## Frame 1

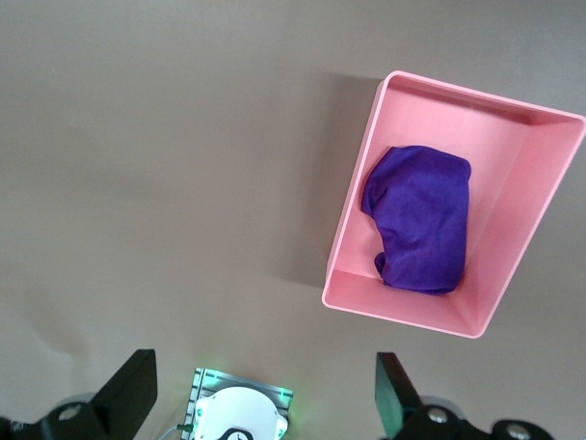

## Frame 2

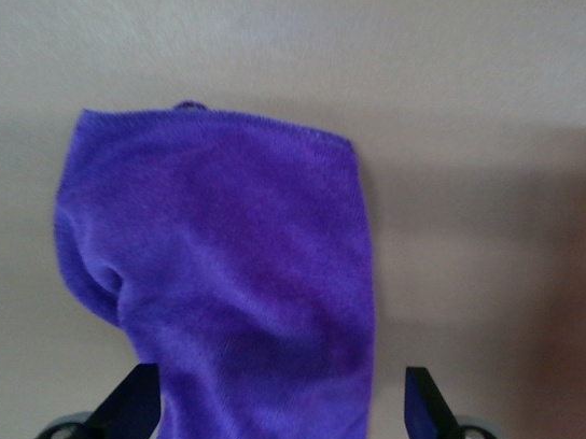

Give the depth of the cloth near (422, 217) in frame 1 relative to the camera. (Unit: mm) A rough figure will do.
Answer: About 546 mm
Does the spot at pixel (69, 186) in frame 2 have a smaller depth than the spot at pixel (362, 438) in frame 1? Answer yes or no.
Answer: Yes
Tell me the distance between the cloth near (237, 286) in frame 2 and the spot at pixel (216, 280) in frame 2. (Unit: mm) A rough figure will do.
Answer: About 10 mm
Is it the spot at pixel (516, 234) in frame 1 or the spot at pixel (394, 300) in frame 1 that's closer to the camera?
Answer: The spot at pixel (516, 234) in frame 1
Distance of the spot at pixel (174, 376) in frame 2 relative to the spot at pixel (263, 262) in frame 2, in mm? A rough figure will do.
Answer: About 71 mm
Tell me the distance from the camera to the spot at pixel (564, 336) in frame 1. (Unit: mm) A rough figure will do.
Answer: About 640 mm
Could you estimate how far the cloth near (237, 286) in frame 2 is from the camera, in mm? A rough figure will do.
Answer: About 183 mm
